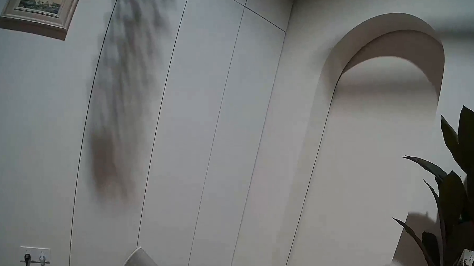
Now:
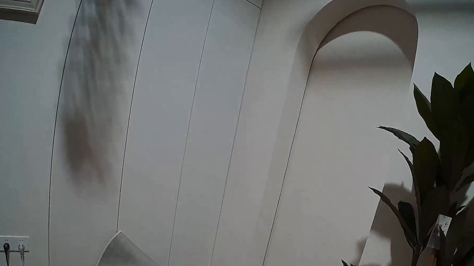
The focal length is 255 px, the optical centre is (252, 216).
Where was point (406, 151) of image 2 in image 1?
[431, 182]
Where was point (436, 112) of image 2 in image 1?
[464, 145]
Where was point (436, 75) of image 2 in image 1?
[465, 108]
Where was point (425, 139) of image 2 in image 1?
[452, 173]
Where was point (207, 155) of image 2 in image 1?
[228, 175]
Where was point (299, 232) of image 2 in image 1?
[318, 256]
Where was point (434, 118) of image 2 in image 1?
[461, 152]
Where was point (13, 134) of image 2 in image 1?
[39, 148]
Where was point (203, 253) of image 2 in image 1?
out of view
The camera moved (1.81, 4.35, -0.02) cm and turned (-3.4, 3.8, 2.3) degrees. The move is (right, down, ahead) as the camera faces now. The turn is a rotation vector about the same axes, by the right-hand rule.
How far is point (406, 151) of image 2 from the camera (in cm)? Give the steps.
Same point in image 1: (431, 182)
Lens distortion: too large to triangulate
Depth ≈ 114.2 cm
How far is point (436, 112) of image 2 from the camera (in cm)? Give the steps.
Same point in image 1: (464, 145)
Lens distortion: too large to triangulate
Depth ≈ 74.3 cm
